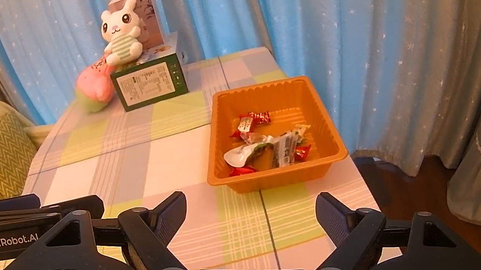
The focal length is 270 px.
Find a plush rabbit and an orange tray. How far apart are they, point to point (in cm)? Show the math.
Plush rabbit: at (120, 28), depth ≈ 65.7 cm
Orange tray: at (292, 101), depth ≈ 61.3 cm
Offset in the image plane ≈ 51.2 cm
Depth offset = 65.7 - 61.3 = 4.4 cm
Distance = √(offset in the image plane² + depth offset²) = √(51.2² + 4.4²) = 51.4 cm
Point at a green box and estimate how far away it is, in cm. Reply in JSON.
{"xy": [156, 77], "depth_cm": 72.0}
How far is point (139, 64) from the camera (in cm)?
68.9
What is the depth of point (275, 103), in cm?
61.3
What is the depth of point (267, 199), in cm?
43.6
